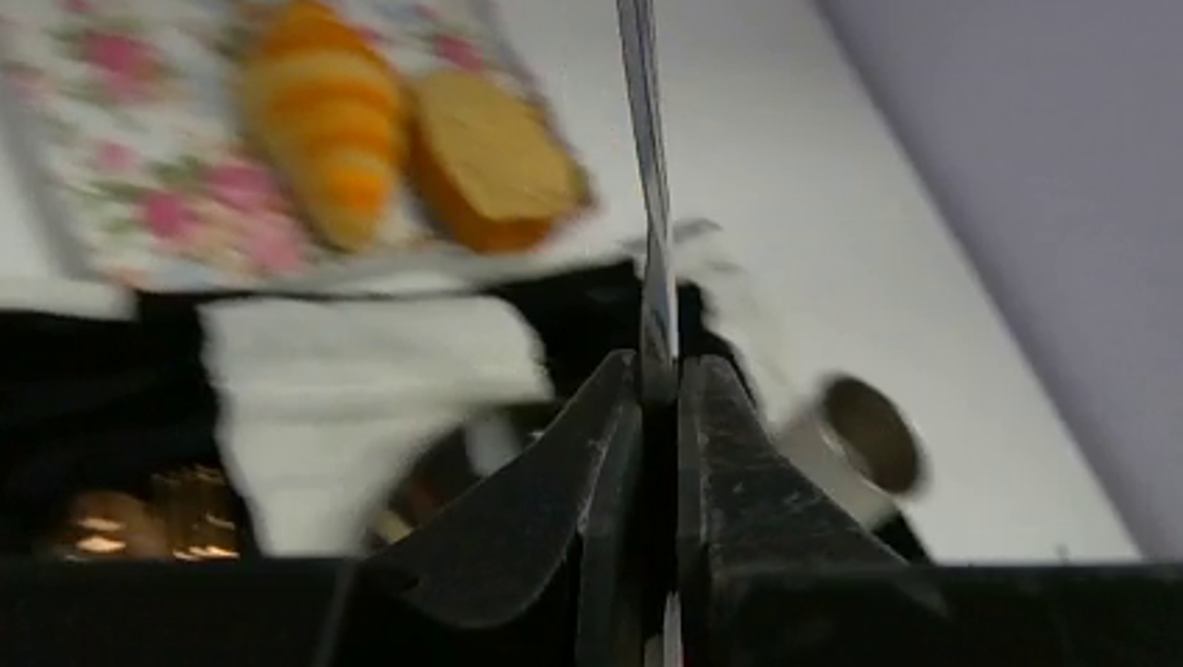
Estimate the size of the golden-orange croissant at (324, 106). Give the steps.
Real span ≈ 11.2 cm
Opposite edges: (268, 24), (389, 201)
Apparent span = √((389 - 268)² + (201 - 24)²) = 214 px
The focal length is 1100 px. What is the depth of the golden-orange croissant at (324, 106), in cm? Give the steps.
Depth = focal length × real span / apparent span = 1100 × 11.2 / 214 = 57.6 cm
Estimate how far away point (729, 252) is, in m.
0.73
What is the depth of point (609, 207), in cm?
68.2
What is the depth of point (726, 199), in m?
0.77
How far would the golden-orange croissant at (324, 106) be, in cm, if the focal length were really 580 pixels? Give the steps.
Depth = focal length × real span / apparent span = 580 × 11.2 / 214 = 30.4 cm
